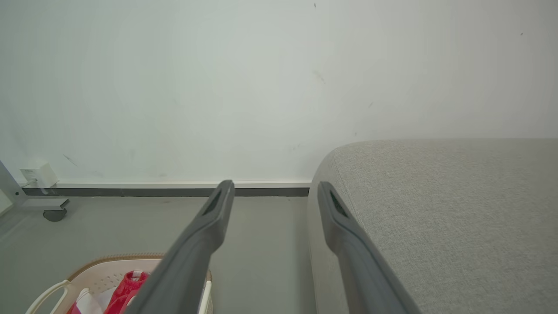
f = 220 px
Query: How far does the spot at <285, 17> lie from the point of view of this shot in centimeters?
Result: Around 51.9 centimetres.
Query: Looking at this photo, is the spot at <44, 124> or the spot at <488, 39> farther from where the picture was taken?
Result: The spot at <44, 124>, I'd say.
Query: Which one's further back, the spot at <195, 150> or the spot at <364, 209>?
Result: It's the spot at <195, 150>.
